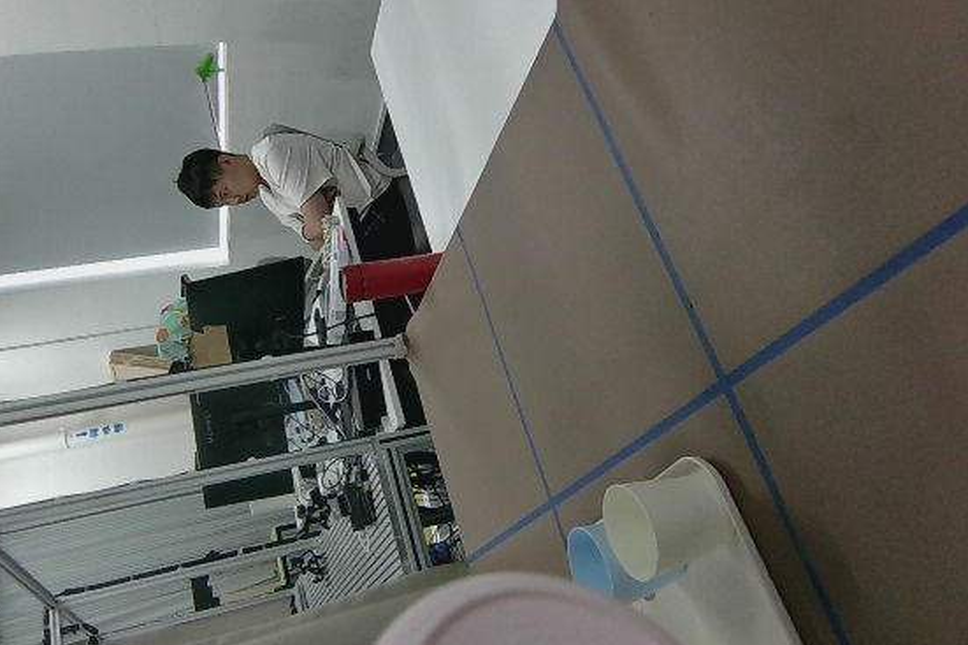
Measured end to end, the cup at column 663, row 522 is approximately 0.096m.
